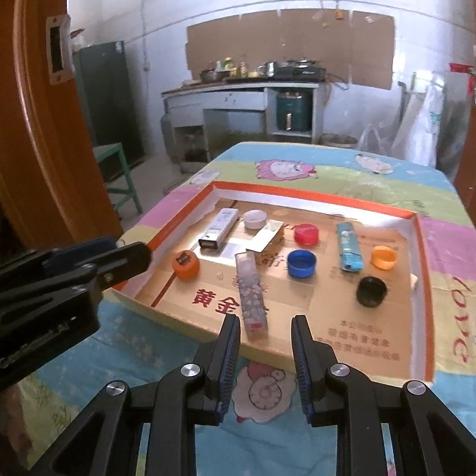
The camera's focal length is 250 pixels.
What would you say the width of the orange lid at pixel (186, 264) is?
About 31 mm.
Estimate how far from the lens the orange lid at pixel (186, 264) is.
About 259 mm.
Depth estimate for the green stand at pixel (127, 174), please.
About 1423 mm.
